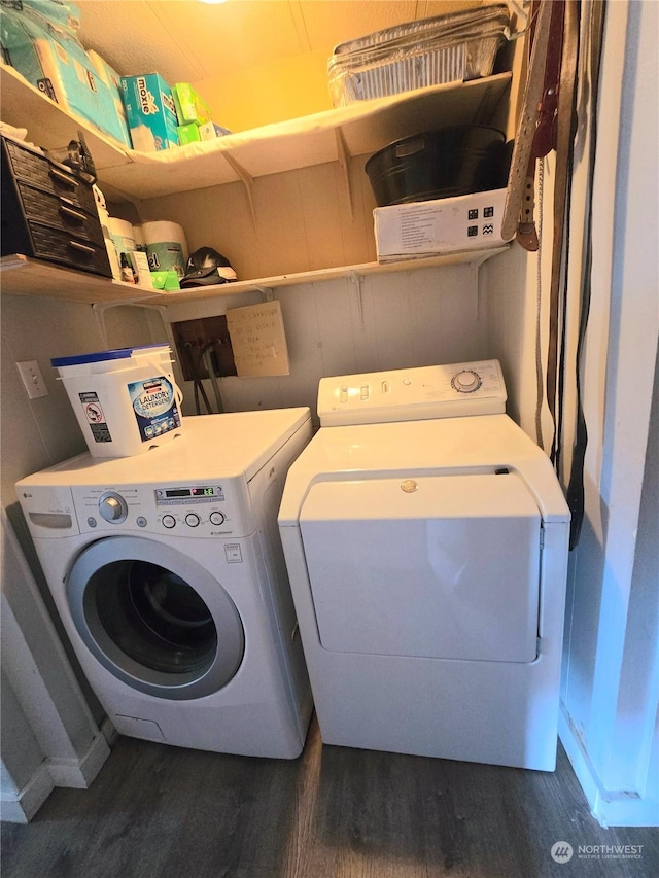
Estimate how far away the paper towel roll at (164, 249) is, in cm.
147.9
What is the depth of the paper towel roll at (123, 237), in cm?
131.1
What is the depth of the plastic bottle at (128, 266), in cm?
127.2
